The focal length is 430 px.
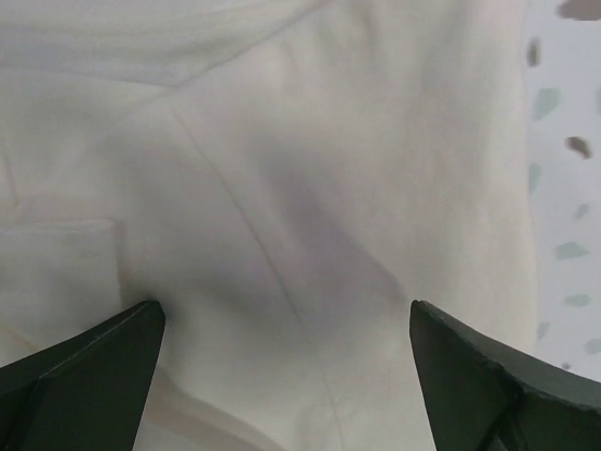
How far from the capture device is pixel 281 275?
0.510 feet

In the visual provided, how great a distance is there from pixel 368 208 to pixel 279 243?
0.116 ft

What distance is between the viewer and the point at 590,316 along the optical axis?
192 millimetres

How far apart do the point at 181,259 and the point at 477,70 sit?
12.5 centimetres

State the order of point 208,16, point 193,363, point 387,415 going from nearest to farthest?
point 208,16, point 193,363, point 387,415

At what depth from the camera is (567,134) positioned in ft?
0.546

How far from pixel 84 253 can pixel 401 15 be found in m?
0.131

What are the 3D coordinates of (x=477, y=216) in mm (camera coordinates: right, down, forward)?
(70, -4, 167)

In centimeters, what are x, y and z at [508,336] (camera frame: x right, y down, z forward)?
(9.3, 4.9, 18.5)

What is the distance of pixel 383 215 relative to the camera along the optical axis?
0.158 m

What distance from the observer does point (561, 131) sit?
166mm

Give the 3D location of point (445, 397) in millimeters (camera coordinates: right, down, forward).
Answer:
(38, 45, 108)

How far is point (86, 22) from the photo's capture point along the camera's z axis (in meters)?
0.125

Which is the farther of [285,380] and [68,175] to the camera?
[285,380]

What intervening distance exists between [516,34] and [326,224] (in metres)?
0.097

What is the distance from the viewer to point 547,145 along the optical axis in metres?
0.166

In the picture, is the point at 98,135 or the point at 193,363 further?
the point at 193,363

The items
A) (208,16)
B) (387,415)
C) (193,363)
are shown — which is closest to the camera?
(208,16)

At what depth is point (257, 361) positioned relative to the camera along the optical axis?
0.162m

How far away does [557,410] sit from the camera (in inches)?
2.38

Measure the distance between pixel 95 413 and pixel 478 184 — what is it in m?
0.147

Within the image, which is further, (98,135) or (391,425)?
(391,425)

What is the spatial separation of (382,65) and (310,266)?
74 mm
